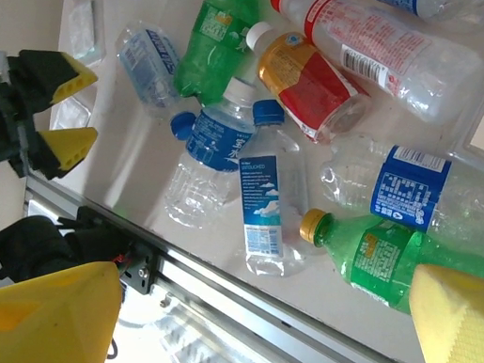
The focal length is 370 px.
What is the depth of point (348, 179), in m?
0.27
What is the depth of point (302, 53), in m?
0.32
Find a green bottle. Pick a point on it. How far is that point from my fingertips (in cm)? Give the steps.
Where the fingertips would meet: at (265, 281), depth: about 9.4 cm
Green bottle: at (376, 252), depth: about 26.8 cm
Forward = object depth - fingertip depth = 26.8 - 9.4 = 17.4 cm
Right of the fingertips: about 8.3 cm
Down from the fingertips: about 4.1 cm
Straight-line distance = sqrt(forward^2 + right^2 + down^2) = sqrt(17.4^2 + 8.3^2 + 4.1^2) = 19.7 cm
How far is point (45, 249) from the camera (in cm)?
43.5
